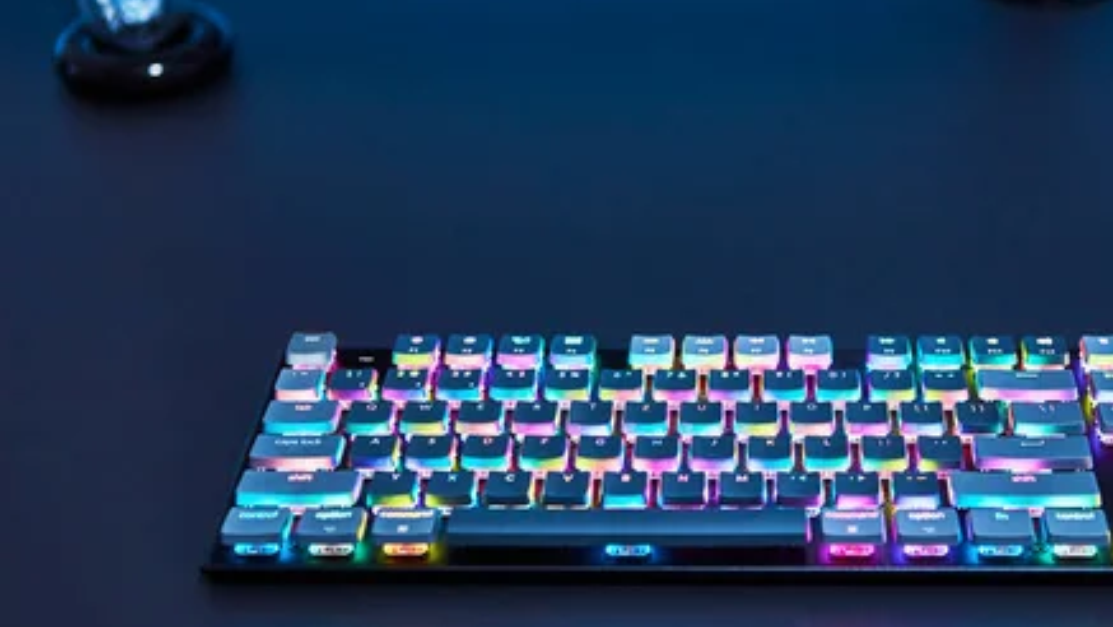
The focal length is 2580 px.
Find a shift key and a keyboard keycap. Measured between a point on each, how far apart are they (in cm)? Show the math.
Shift key: pixel (1025, 490), depth: about 86.6 cm
Keyboard keycap: pixel (630, 528), depth: about 85.3 cm
Offset in the image plane: about 13.2 cm
Depth offset = 86.6 - 85.3 = 1.3 cm
Straight-line distance = sqrt(offset in the image plane^2 + depth offset^2) = sqrt(13.2^2 + 1.3^2) = 13.3 cm
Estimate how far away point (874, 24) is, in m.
1.234
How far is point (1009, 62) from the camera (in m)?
1.192
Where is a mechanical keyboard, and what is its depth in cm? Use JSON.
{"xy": [762, 462], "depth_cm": 87.7}
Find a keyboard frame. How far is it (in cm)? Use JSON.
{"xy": [813, 569], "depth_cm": 84.4}
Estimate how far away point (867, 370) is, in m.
0.925
